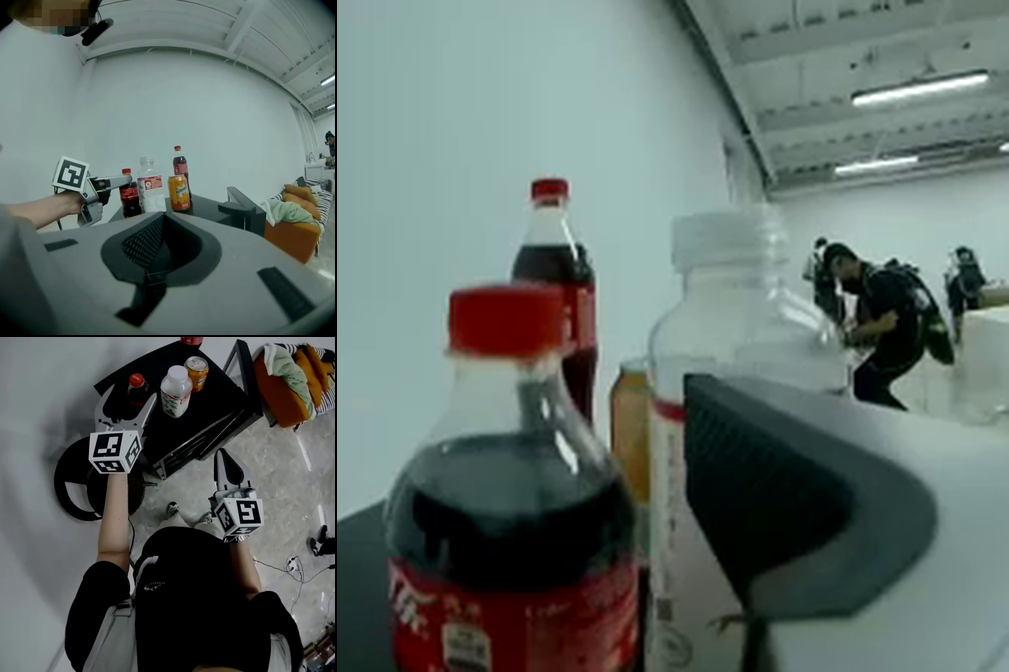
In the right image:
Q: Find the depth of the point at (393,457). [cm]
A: About 56 centimetres
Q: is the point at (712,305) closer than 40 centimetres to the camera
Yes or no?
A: Yes
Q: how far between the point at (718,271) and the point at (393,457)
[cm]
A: About 58 centimetres
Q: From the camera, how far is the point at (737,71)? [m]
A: About 3.05 metres
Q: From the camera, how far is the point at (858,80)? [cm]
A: About 383 centimetres
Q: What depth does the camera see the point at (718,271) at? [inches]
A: About 6 inches
